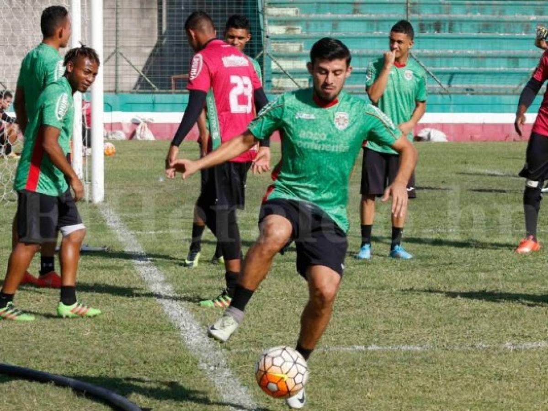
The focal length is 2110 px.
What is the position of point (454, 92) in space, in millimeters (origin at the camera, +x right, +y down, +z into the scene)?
(4668, -2920, 54812)

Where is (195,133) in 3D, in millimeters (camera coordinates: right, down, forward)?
(-1932, -1780, 52281)

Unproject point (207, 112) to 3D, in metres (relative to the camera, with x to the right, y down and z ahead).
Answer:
(-0.50, -0.70, 15.73)

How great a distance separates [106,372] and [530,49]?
5005 centimetres

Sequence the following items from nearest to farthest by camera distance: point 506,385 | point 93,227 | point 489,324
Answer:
point 506,385 < point 489,324 < point 93,227

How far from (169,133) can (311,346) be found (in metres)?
42.4

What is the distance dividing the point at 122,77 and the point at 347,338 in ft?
140

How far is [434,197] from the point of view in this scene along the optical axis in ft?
96.1

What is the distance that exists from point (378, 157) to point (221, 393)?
31.3 ft

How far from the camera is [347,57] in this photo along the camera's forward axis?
35.2 ft

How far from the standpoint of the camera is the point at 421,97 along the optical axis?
20.0m

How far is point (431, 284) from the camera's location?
16.8 metres

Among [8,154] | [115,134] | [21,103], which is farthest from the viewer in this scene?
[115,134]

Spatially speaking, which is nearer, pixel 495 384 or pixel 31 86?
pixel 495 384

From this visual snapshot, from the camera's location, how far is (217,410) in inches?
393

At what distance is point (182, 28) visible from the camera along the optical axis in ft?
190

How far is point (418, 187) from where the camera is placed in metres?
31.7

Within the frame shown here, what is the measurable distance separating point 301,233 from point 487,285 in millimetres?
6492

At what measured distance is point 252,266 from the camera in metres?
10.4

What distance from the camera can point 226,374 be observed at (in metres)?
11.3

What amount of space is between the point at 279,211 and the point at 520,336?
10.1ft

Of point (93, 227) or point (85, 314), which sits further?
point (93, 227)

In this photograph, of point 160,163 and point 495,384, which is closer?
point 495,384
